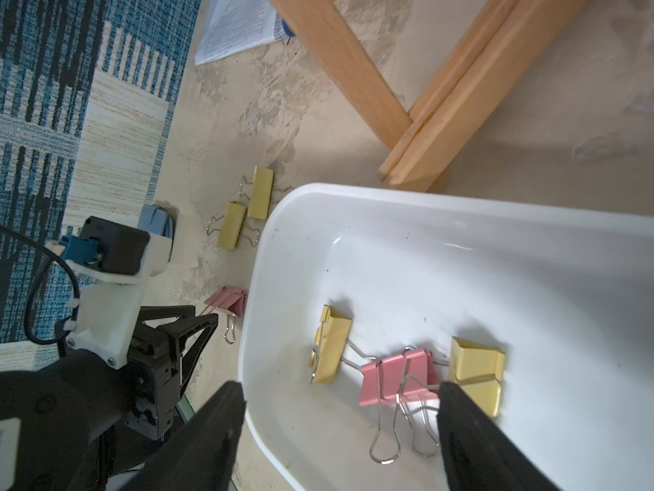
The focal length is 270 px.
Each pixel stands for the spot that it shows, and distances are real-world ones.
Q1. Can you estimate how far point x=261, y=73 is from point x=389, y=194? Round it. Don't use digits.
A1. twenty-eight centimetres

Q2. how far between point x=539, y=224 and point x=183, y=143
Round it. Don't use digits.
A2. fifty centimetres

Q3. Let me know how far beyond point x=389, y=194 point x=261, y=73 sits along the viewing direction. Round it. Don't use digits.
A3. twenty centimetres

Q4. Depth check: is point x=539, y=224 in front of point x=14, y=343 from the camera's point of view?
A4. yes

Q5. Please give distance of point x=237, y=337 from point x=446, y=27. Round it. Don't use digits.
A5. thirty-four centimetres

